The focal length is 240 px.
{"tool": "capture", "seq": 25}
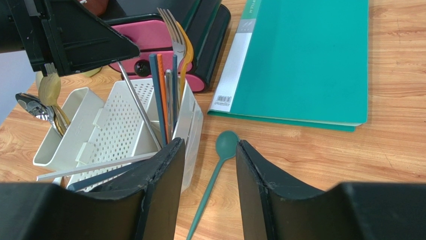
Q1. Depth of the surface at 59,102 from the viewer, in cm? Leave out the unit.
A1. 60.9

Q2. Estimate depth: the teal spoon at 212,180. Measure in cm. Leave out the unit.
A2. 37.2

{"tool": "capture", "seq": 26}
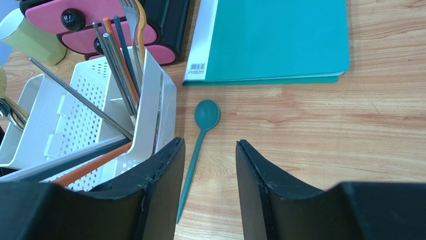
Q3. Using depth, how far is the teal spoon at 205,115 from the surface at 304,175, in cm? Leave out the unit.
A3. 15.7

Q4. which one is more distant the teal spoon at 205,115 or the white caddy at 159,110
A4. teal spoon

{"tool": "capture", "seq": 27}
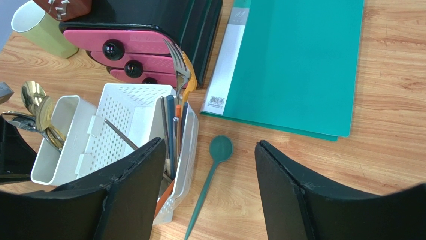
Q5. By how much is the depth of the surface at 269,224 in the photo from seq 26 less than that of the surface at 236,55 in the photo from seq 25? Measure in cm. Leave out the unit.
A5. 40.7

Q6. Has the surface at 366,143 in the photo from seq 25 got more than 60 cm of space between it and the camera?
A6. No

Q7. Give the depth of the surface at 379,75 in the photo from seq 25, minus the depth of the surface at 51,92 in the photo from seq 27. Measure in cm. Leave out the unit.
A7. -17.0

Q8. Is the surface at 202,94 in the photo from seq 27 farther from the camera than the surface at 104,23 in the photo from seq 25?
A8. Yes

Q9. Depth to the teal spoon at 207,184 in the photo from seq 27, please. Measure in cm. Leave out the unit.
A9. 40.4

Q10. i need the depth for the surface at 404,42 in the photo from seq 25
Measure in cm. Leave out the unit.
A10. 39.1

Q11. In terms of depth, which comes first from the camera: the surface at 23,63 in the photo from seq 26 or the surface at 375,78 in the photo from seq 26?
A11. surface at 375,78 in the photo from seq 26

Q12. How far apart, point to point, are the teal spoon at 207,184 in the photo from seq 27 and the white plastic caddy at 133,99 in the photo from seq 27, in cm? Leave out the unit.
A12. 20.3

